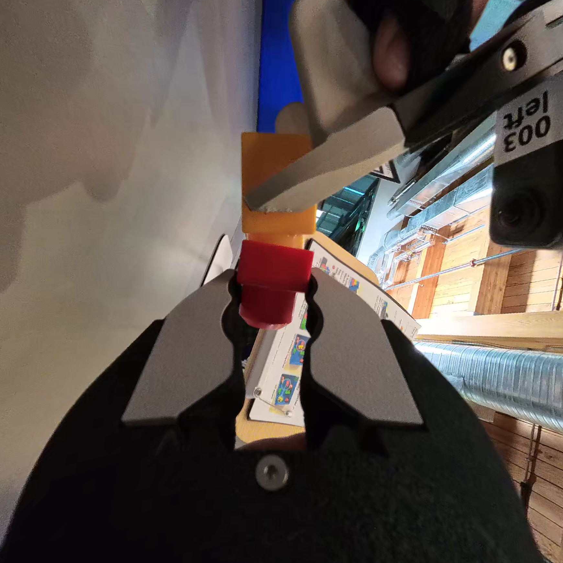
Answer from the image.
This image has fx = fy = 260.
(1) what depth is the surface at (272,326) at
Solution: Approximately 12.3 centimeters.
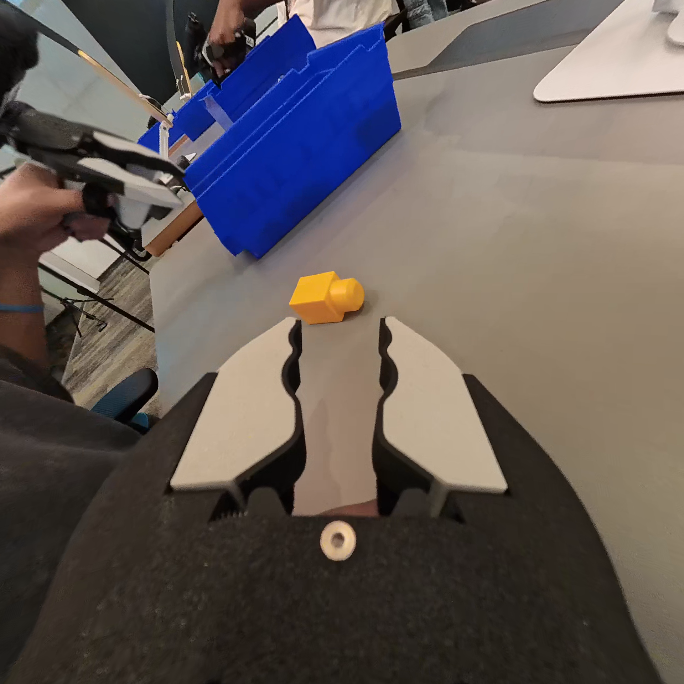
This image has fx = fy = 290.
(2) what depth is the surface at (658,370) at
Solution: Approximately 13.1 centimeters.
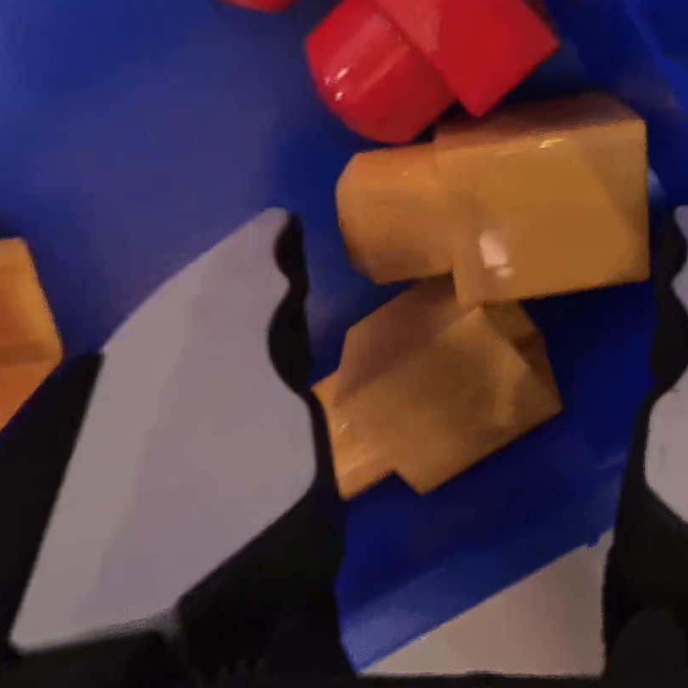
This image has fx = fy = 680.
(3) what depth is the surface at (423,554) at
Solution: Approximately 14.6 centimeters.
